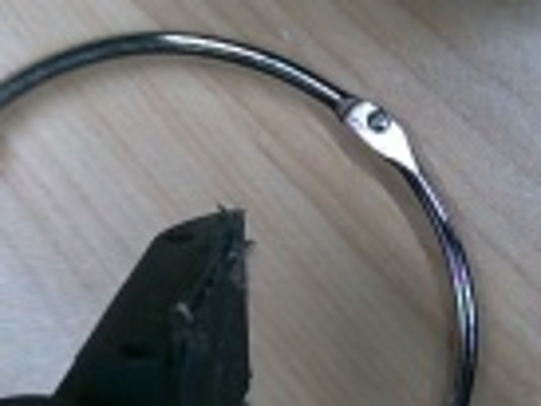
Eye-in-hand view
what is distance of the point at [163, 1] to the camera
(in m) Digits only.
0.13
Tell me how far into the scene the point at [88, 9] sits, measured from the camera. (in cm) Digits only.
13
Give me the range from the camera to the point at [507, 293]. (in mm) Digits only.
132
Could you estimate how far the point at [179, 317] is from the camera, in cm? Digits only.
8
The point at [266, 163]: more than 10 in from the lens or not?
No
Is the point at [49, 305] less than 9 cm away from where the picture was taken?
No
